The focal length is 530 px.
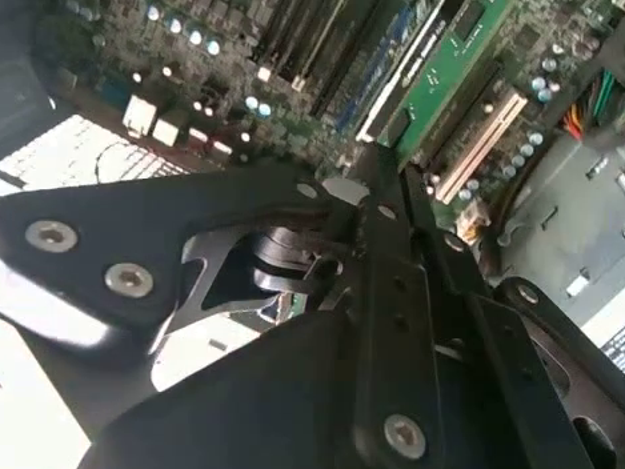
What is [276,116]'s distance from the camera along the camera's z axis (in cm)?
35.4

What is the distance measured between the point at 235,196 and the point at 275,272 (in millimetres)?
20

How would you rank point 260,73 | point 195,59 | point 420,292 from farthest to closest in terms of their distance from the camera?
point 195,59
point 260,73
point 420,292

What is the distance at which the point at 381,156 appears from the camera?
157 mm

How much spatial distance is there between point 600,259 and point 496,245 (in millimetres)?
83

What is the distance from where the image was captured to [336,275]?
11.5cm

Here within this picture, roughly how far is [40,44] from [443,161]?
0.279 m

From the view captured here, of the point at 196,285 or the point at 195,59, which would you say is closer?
the point at 196,285

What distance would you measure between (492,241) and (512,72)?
10.5 cm

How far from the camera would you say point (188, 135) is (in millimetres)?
354

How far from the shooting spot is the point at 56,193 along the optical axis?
8.5cm

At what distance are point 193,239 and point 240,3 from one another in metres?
0.268

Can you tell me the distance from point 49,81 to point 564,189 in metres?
0.325

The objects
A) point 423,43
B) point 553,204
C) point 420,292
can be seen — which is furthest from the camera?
point 553,204

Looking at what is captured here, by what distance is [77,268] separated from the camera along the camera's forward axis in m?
0.075

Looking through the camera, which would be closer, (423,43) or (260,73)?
(423,43)

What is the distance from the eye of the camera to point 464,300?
0.341 feet

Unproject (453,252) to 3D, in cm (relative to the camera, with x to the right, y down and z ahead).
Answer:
(3.4, 0.4, 12.6)

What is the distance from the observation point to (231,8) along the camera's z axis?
0.319 m

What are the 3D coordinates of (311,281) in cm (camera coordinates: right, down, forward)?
(0.0, 1.0, 11.5)

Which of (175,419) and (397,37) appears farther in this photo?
(397,37)

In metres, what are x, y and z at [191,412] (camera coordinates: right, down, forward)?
(-0.015, 0.022, 0.067)

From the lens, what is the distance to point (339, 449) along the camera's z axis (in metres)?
0.068
